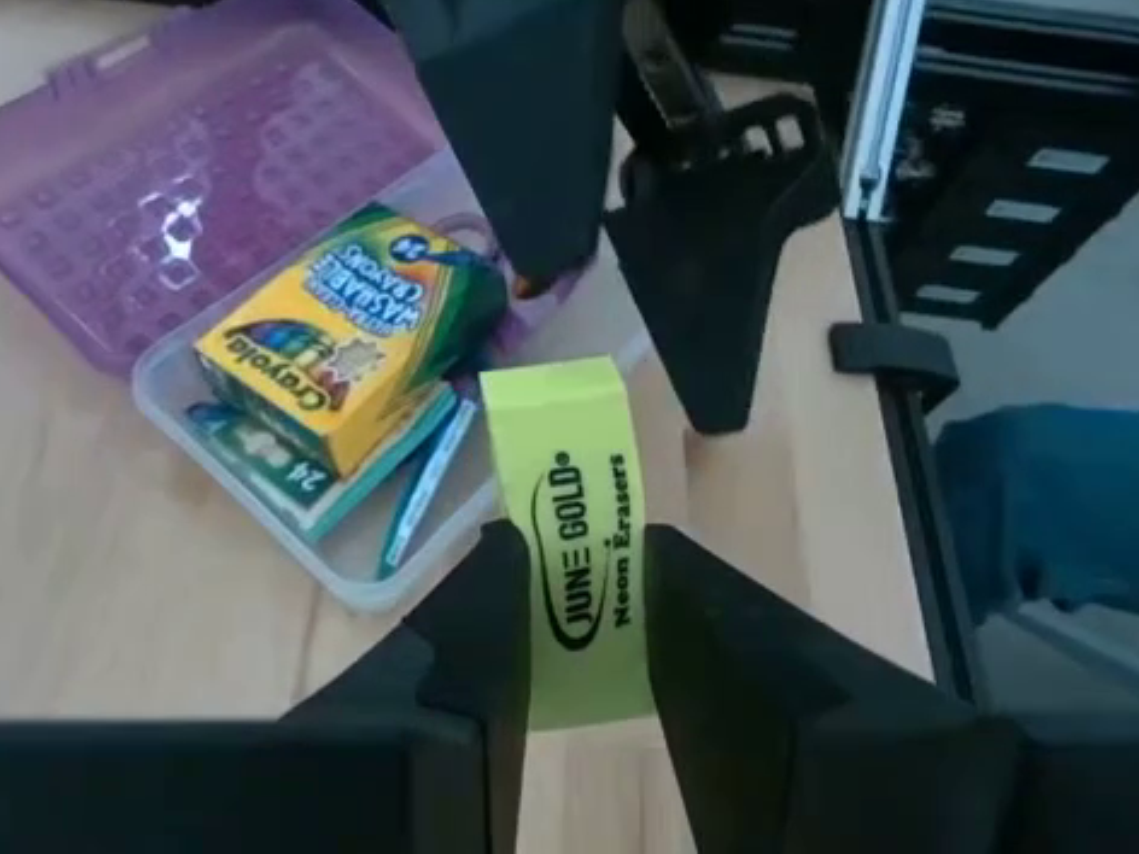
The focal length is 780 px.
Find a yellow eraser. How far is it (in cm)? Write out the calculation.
Location: (575, 553)
Endpoints: (552, 362), (603, 722)
Apparent span = √((603 - 552)² + (722 - 362)²) = 364 px
Real span ≈ 5.0 cm
Distance from the camera = focal length × real span / apparent span = 780 × 5.0 / 364 = 10.7 cm
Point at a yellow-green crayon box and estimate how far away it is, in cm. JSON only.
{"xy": [339, 351], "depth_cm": 28.4}
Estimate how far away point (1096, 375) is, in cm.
153.6
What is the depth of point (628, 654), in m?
0.105
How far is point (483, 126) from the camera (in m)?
0.108
